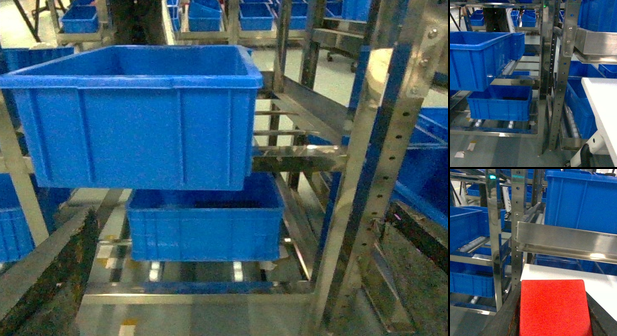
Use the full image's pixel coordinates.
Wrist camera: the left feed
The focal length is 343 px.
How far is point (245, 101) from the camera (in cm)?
44.9
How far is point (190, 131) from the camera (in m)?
0.464
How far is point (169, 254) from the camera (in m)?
0.940
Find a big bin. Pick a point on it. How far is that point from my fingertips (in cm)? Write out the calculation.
Where the fingertips would meet: pixel (242, 219), depth ≈ 10.0 cm
Big bin: pixel (133, 117), depth ≈ 45.8 cm
Ahead = object depth - fingertip depth = 45.8 - 10.0 = 35.8 cm
Right of the fingertips ≈ -11.4 cm
Down from the fingertips ≈ -5.5 cm
Total distance = √(ahead² + right² + down²) = √(35.8² + (-11.4)² + (-5.5)²) = 38.0 cm
